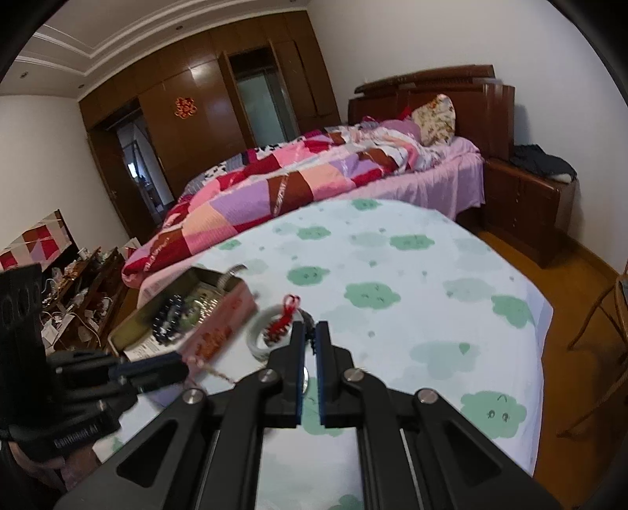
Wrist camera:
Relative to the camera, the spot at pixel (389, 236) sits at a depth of 37.4 cm.
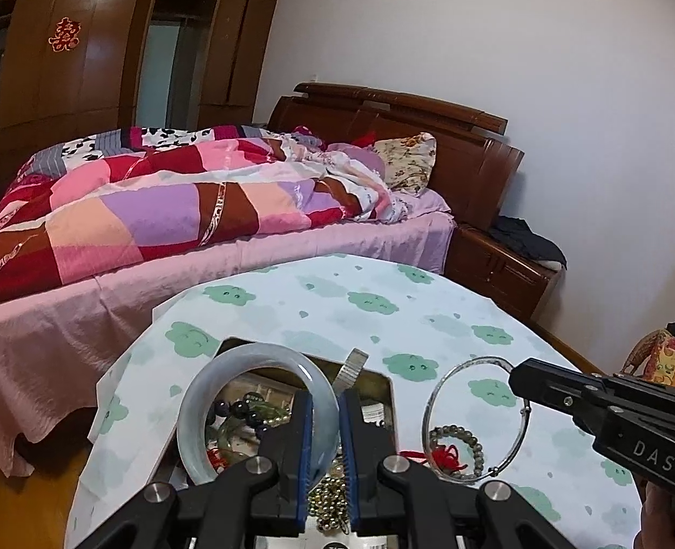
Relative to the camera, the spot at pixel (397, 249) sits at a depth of 129.4 cm.
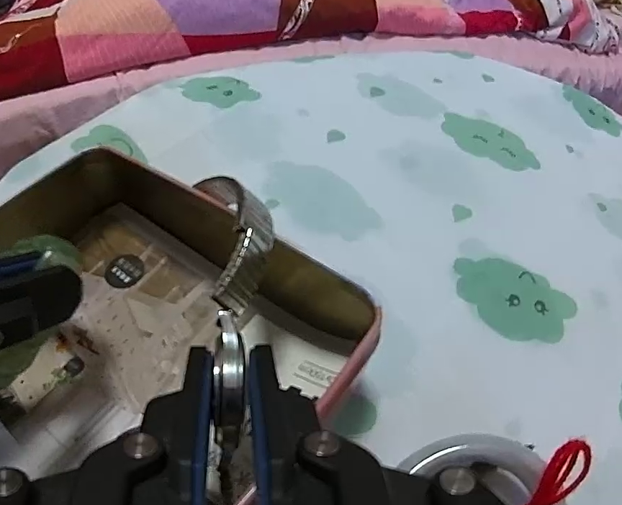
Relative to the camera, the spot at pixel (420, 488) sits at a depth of 7.5 cm.
